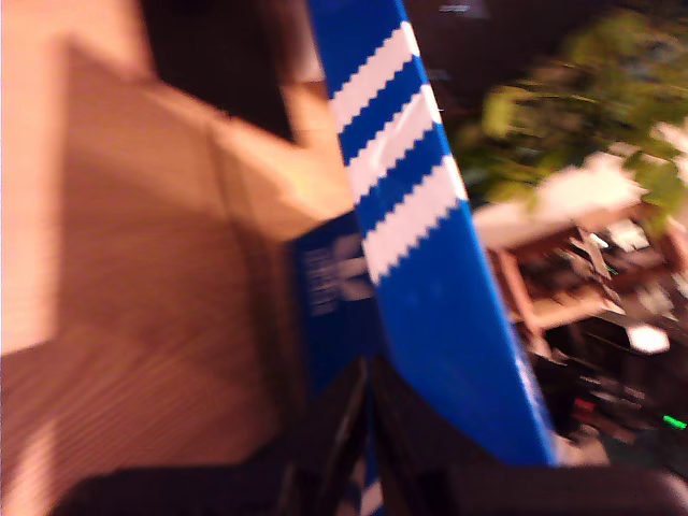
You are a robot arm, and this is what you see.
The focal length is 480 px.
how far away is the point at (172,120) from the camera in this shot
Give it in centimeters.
roughly 33.2 centimeters
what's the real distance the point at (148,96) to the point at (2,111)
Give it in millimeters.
roughly 104 millimeters
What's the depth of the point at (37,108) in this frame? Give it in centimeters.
roughly 24.7 centimeters
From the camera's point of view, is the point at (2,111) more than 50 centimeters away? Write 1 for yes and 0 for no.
0
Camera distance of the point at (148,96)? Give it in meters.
roughly 0.322 meters
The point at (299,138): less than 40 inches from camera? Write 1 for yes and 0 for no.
1
